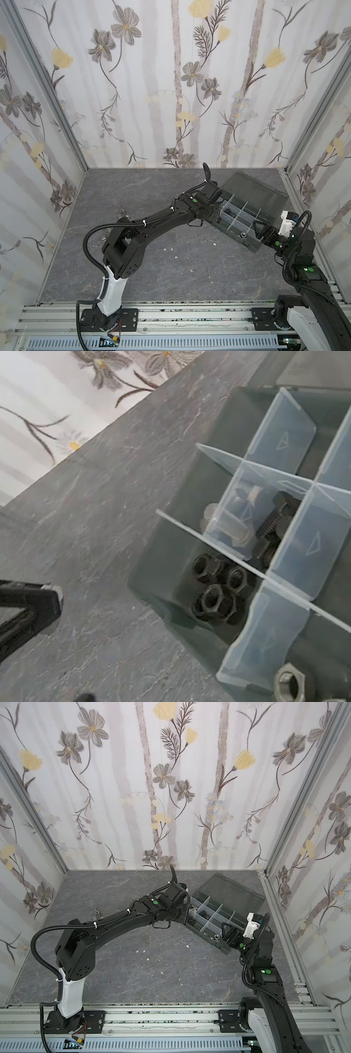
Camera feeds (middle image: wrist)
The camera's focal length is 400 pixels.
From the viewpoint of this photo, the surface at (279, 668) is 0.26m away.
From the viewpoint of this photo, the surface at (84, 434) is 0.77m away.
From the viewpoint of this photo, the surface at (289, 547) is 0.23m away.
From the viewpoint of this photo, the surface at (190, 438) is 0.48m away.
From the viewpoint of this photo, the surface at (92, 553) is 0.55m away.
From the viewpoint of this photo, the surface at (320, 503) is 0.24m away.
